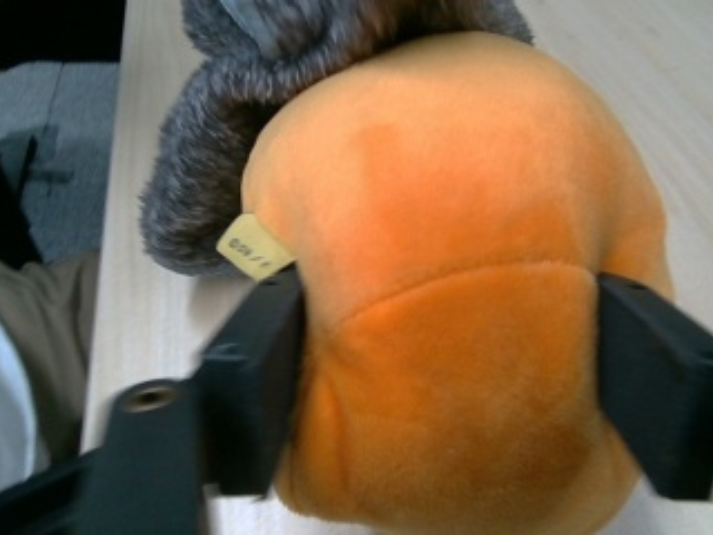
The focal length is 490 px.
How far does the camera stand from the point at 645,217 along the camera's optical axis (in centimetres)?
9.6

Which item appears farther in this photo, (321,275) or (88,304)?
(88,304)

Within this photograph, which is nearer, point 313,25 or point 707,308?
point 313,25

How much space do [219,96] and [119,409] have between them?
0.094m

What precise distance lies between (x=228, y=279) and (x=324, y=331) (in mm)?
135

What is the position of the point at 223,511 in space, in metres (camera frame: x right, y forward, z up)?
(-0.040, 0.151, -0.075)

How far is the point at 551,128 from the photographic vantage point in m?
0.084

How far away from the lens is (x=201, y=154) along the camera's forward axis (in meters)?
0.145

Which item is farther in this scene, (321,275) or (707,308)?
(707,308)

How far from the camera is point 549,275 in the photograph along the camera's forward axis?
3.03 inches

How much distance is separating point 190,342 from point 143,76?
190mm

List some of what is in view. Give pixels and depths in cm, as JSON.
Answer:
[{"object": "small yellow tag", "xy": [255, 244], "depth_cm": 10.0}]

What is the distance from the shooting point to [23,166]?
48.75 inches

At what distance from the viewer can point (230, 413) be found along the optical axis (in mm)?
68

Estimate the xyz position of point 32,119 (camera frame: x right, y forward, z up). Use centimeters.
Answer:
(-86.5, 137.3, 39.9)

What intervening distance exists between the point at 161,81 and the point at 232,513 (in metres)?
0.248

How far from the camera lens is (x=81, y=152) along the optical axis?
4.221 ft

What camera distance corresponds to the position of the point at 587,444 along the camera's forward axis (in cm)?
7.9
